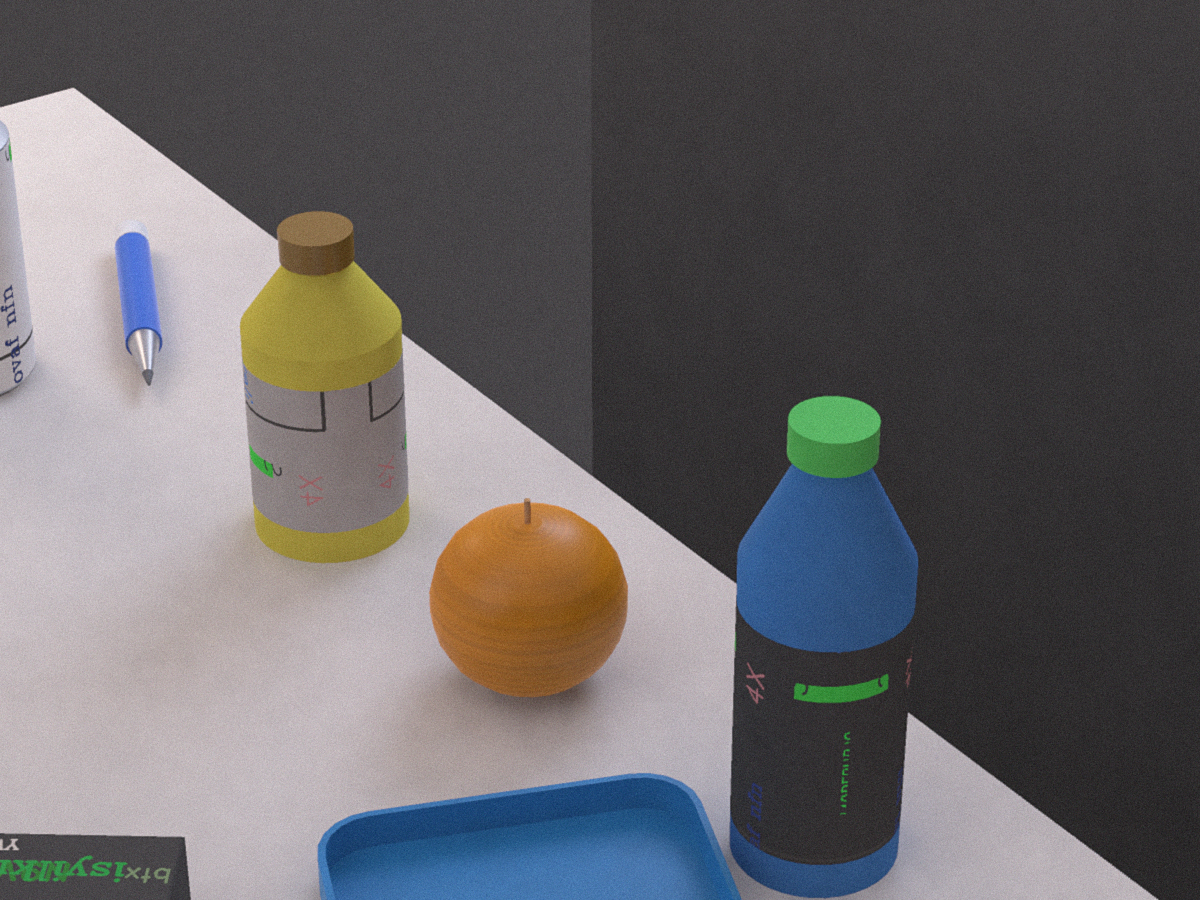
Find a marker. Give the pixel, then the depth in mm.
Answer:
(138, 295), 1342 mm

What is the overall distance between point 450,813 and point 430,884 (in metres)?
0.029

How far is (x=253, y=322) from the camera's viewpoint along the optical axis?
1146mm

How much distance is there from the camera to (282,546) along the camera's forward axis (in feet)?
3.885

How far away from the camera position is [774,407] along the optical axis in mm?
1758

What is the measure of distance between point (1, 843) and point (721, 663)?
0.972 ft

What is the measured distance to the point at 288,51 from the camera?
3.113m

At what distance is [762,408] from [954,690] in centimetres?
21.3

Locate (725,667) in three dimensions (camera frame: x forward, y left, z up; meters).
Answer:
(1.120, -0.049, -0.085)

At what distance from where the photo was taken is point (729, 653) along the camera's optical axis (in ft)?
3.700

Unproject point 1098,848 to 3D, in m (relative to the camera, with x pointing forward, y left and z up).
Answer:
(1.625, -0.282, -0.225)

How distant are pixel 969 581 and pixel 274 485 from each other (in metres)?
0.592

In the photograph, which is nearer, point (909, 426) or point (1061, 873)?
point (1061, 873)

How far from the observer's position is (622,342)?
6.174ft

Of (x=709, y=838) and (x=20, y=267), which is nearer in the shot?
(x=709, y=838)

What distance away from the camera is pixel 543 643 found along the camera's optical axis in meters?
1.064

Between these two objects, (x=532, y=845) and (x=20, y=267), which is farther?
(x=20, y=267)

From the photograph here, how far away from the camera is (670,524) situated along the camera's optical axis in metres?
1.904
